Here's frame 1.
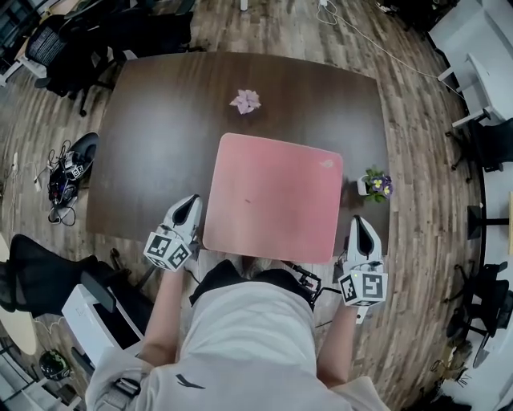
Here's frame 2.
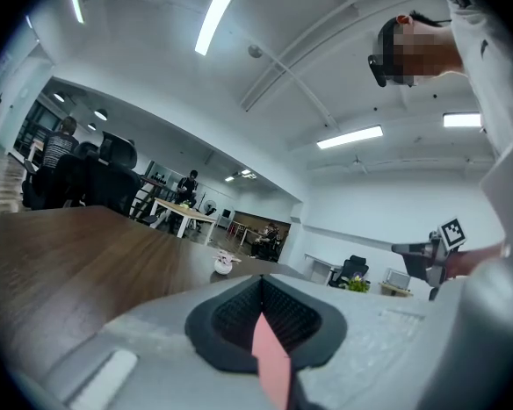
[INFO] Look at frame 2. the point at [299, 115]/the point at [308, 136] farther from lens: the point at [308, 136]
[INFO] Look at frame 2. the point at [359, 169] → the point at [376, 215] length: 1.14 meters
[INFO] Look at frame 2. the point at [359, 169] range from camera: 2.58 meters
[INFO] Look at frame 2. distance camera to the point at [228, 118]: 2.52 meters
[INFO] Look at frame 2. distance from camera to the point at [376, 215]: 2.11 meters
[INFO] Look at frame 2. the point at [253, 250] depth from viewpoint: 3.50 meters
